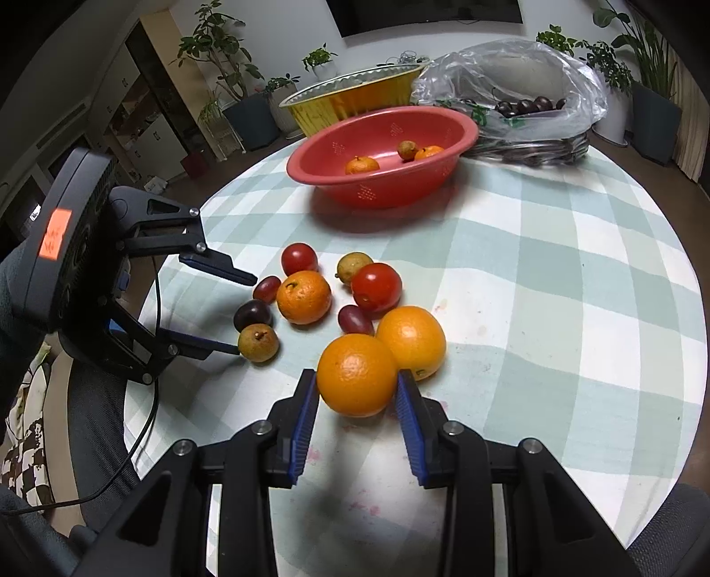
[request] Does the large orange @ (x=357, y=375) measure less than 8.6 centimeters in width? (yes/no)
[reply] Yes
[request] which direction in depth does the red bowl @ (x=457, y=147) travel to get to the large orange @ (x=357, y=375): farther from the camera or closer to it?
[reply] Closer
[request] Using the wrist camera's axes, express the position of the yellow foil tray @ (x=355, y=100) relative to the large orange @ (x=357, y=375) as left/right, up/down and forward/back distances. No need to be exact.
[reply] Left 0 centimeters, up 30 centimeters, forward 17 centimeters
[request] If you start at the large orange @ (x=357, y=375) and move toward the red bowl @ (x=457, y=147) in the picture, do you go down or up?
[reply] Up
